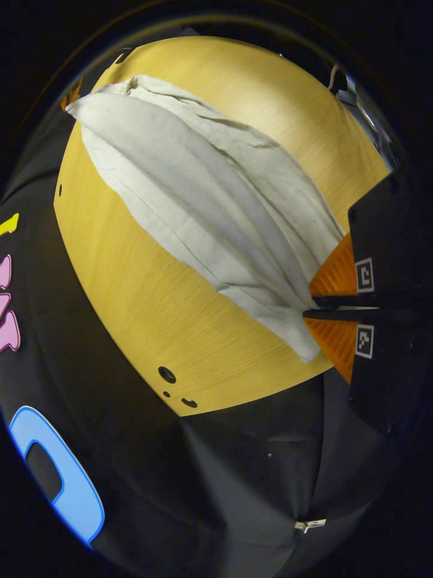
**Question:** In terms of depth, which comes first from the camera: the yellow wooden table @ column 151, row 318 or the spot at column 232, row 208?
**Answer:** The spot at column 232, row 208.

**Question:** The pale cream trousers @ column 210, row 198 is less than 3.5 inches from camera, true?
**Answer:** Nope.

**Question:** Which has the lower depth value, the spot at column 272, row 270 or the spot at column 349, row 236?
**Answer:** The spot at column 349, row 236.

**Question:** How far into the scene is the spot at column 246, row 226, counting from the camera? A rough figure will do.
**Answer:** 8 inches.

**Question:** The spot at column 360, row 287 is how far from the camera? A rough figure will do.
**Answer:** 3 inches.

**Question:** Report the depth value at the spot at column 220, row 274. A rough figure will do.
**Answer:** 9 inches.

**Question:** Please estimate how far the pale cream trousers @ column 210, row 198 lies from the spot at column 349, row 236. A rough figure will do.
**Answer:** 6 inches.

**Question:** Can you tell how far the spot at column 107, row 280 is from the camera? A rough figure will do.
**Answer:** 15 inches.

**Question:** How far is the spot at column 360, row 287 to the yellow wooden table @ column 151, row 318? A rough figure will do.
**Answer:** 15 inches.

